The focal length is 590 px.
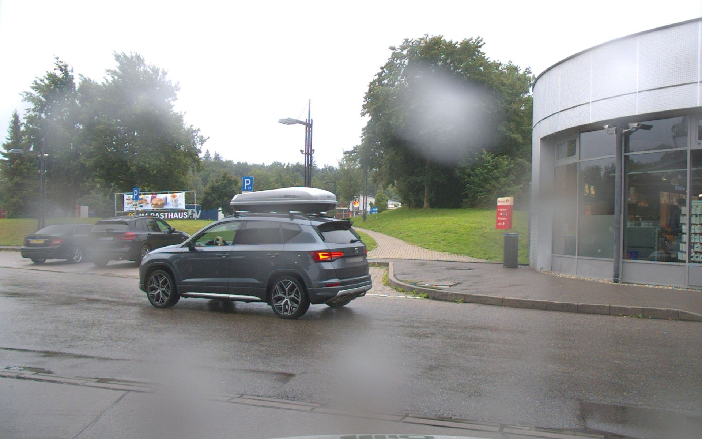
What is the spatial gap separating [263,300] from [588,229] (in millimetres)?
9416

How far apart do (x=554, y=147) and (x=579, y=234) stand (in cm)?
288

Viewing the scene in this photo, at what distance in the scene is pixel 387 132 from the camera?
4270 centimetres

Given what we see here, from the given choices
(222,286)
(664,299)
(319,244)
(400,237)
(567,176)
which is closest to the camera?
(319,244)

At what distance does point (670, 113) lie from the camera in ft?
43.3

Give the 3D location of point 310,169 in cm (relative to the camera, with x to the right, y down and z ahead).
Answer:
(-182, -175, 2330)

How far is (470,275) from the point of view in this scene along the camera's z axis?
14734 mm

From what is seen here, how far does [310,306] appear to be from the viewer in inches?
355

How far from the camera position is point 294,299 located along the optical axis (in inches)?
357

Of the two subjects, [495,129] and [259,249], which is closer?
[259,249]

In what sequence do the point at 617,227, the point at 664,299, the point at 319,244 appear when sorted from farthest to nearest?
the point at 617,227 > the point at 664,299 > the point at 319,244

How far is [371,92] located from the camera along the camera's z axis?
44.0m

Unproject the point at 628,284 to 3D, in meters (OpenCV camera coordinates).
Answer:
(6.15, 1.47, 13.36)

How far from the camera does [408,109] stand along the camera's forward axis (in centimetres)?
4194

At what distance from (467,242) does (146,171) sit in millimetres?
34098

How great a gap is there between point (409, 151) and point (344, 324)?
123 feet

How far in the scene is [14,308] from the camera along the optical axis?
10006mm

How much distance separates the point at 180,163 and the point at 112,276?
36.5 metres

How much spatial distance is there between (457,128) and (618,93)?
102ft

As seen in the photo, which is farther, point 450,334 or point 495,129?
point 495,129

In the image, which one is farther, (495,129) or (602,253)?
(495,129)

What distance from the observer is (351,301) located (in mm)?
9098

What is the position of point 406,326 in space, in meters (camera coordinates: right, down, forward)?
(0.73, 1.55, 8.65)
